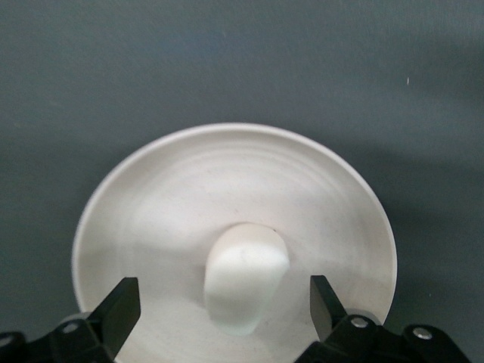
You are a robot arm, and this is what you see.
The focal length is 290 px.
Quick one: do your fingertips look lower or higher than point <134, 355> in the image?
higher

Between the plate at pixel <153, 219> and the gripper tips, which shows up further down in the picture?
the gripper tips

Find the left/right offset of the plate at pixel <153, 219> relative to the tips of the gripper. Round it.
left: 5 cm

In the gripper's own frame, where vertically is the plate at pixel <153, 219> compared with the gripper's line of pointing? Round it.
up: 4 cm

